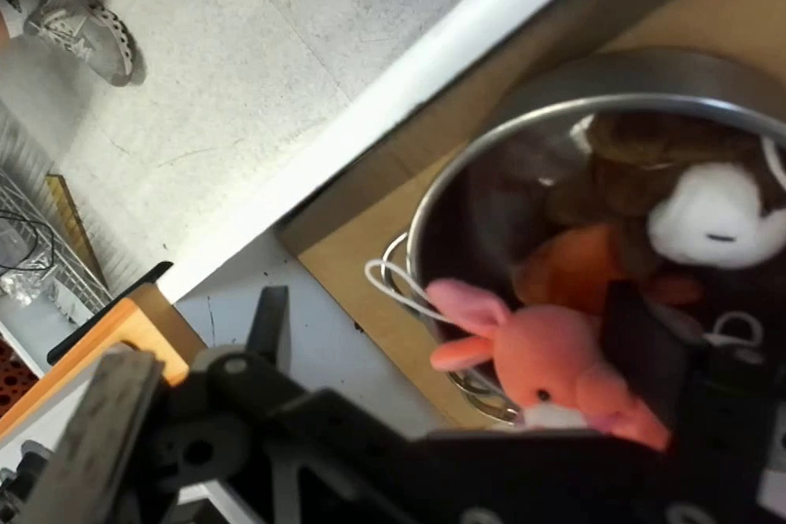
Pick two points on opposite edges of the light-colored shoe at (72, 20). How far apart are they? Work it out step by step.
True span ≈ 10.2 cm
Edge pixels: (48, 41), (97, 0)
Span in pixels = √((97 - 48)² + (41 - 0)²) = 64 px
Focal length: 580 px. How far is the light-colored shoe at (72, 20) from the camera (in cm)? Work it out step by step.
Distance = focal length × true span / span in pixels = 580 × 10.2 / 64 = 92.4 cm
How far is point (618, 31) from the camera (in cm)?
18.0
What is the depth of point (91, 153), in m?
1.164
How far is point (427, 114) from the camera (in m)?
0.224
